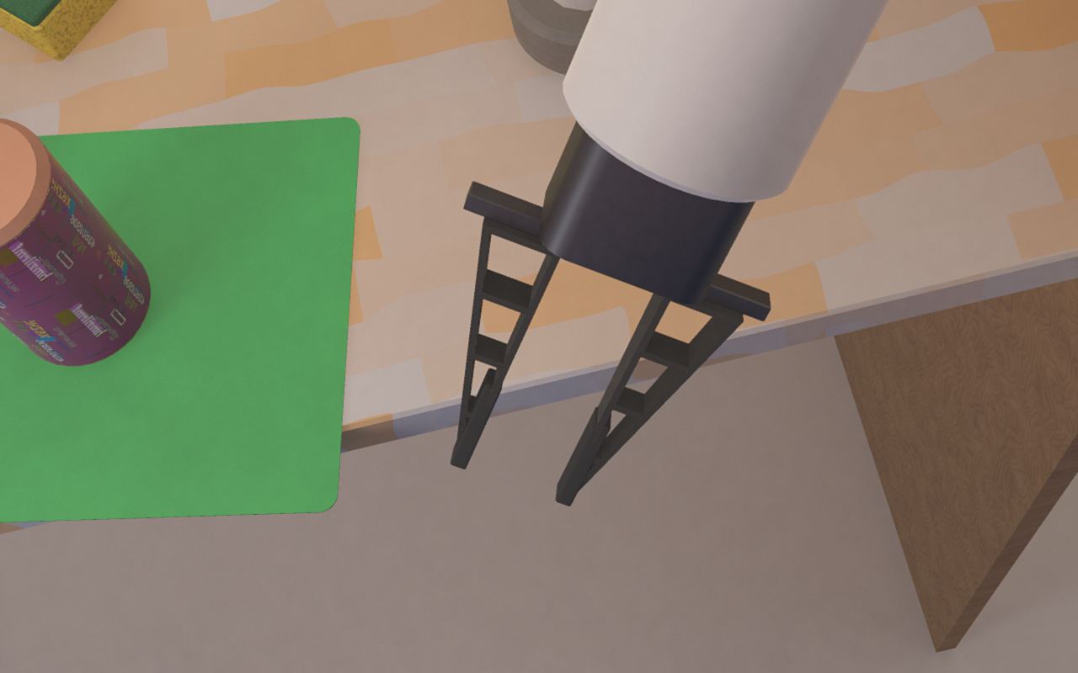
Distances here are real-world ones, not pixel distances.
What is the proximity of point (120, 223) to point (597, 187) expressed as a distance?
37.4 cm

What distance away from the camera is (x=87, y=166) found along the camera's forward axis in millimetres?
736

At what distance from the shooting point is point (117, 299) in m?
0.664

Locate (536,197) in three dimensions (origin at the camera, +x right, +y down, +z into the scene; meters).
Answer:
(-0.001, -0.067, 0.699)

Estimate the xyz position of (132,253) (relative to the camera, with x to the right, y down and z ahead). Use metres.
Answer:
(-0.192, -0.039, 0.689)

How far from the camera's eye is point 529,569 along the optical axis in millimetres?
1549

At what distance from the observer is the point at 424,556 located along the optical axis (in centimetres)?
156.8

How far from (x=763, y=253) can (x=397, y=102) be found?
7.89 inches

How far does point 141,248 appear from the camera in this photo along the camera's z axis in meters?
0.713

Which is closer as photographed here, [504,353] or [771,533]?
[504,353]

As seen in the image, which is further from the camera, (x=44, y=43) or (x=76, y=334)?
(x=44, y=43)

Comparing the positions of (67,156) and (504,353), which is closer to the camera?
(504,353)

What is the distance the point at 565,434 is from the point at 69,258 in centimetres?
102.2

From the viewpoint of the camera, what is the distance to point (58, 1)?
0.739 metres

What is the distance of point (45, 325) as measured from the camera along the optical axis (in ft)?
2.112

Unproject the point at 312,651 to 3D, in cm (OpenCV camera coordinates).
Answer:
(-24.0, 33.4, 154.1)

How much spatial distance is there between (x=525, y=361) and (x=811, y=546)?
0.929 metres

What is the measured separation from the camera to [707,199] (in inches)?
16.53

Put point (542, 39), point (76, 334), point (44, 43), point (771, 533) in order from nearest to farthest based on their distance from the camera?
point (76, 334) < point (542, 39) < point (44, 43) < point (771, 533)

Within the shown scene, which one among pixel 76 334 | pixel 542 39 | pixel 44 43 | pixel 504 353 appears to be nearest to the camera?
pixel 504 353

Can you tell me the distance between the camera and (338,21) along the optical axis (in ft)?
2.477

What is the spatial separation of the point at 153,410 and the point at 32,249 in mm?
111

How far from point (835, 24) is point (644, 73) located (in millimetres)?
51
